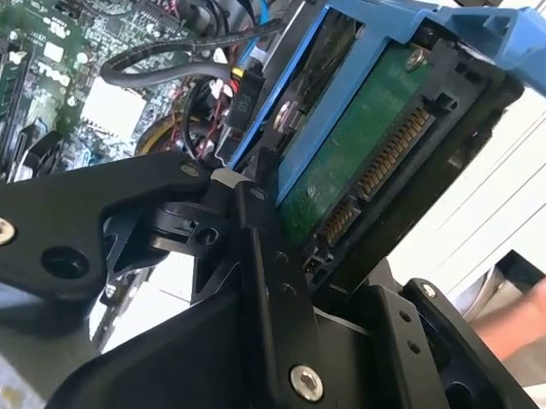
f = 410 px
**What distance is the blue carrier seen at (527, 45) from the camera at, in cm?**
7.2

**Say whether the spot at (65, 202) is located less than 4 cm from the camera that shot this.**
Nope.

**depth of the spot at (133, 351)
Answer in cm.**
6.4

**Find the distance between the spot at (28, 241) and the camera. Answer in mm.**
67

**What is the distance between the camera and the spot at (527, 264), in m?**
0.636

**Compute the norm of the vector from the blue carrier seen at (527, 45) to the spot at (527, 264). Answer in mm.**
680

